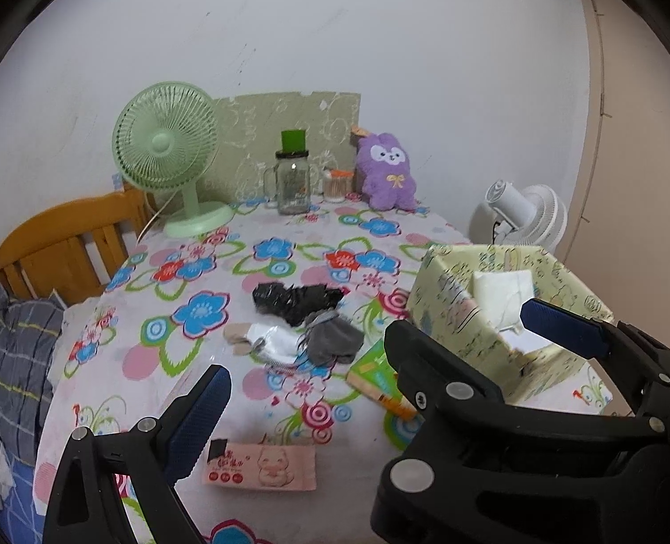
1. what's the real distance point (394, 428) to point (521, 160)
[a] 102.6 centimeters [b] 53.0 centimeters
a
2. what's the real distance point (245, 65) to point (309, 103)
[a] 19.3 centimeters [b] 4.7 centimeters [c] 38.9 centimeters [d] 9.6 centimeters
a
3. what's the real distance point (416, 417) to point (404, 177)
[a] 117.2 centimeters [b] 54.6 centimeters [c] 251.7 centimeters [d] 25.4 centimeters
b
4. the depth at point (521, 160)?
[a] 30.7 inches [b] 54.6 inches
a
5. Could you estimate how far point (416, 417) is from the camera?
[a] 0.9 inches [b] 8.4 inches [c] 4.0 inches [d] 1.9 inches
b
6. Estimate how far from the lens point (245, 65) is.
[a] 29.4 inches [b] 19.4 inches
b
